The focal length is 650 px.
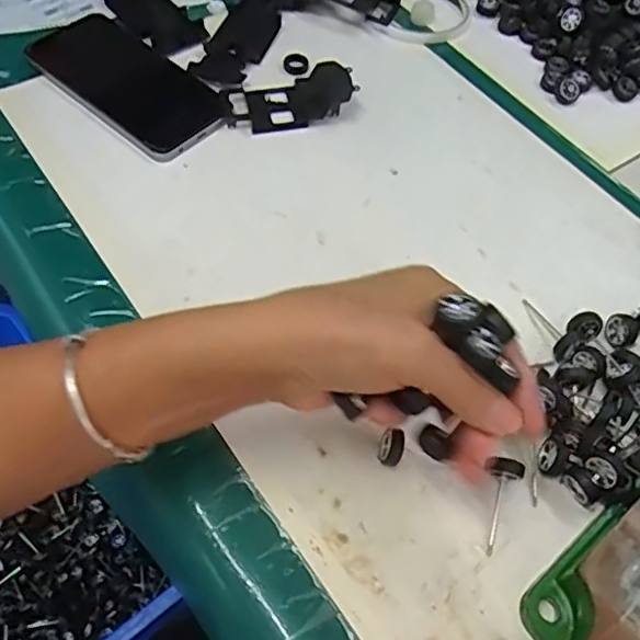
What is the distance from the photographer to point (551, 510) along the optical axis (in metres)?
0.331

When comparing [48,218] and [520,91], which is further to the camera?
[520,91]

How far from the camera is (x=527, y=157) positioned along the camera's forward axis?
473 millimetres

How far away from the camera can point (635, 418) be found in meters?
0.347

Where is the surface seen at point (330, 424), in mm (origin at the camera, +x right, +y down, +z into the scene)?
(6, 56, 347)

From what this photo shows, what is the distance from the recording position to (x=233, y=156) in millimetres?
459

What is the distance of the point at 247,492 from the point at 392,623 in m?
0.093

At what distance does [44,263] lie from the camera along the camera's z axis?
40.5 centimetres

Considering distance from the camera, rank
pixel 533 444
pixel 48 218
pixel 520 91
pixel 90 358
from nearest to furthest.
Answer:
1. pixel 90 358
2. pixel 533 444
3. pixel 48 218
4. pixel 520 91

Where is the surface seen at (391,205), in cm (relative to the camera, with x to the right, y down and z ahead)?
(4.9, -7.8, 44.0)

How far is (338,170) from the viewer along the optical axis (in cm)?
45.4

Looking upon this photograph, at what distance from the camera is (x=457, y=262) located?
418mm

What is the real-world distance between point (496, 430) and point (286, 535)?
0.387 ft

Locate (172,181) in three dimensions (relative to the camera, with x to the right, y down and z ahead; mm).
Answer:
(-100, -94, 438)

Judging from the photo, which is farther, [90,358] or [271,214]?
[271,214]

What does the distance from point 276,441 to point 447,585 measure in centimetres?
11.0

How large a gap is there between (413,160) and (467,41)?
0.157 meters

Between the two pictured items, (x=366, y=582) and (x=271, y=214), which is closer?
(x=366, y=582)

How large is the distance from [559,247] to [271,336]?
0.257m

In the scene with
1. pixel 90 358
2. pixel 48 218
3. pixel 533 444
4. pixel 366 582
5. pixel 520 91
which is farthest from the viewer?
pixel 520 91

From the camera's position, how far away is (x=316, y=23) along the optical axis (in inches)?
21.34

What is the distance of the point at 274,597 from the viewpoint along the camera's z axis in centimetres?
30.2

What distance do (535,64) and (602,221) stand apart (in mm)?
167
